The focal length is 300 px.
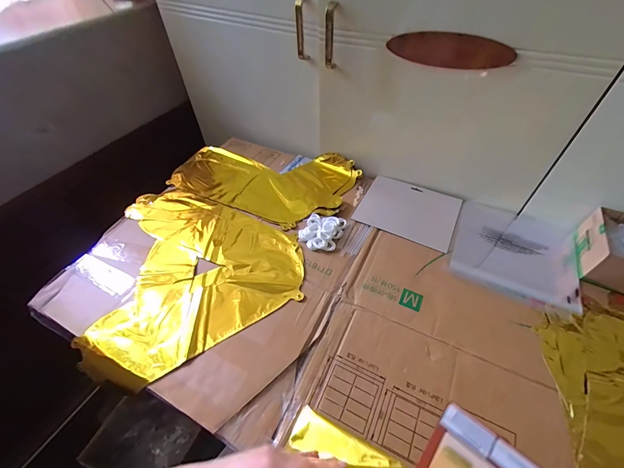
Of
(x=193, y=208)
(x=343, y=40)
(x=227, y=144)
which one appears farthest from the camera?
(x=227, y=144)

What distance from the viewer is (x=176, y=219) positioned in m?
0.618

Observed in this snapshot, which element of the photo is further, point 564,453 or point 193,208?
point 193,208

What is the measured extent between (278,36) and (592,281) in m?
1.229

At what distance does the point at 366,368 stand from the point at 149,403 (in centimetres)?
73.1

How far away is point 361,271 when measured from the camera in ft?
1.726

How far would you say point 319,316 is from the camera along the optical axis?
0.472 metres

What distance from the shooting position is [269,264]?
54.0cm

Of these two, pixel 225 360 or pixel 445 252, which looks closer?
pixel 225 360

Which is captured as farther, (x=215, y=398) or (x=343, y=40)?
(x=343, y=40)

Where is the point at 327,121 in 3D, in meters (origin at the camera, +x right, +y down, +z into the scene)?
(0.037, -0.262, 0.687)

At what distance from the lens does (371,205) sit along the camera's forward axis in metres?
0.648

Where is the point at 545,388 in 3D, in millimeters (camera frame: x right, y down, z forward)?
(314, 208, 398)

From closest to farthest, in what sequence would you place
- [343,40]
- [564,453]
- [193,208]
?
[564,453] → [343,40] → [193,208]

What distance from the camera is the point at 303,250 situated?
55.7 cm

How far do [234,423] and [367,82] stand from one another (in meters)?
0.627

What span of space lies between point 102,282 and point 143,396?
0.481m

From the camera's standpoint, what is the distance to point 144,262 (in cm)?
54.2

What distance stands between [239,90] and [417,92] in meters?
0.756

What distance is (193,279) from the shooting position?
0.520m

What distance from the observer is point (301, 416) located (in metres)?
0.384

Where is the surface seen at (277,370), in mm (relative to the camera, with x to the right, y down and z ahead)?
(-50, 196, 423)

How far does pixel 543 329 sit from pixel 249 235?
1.698 feet
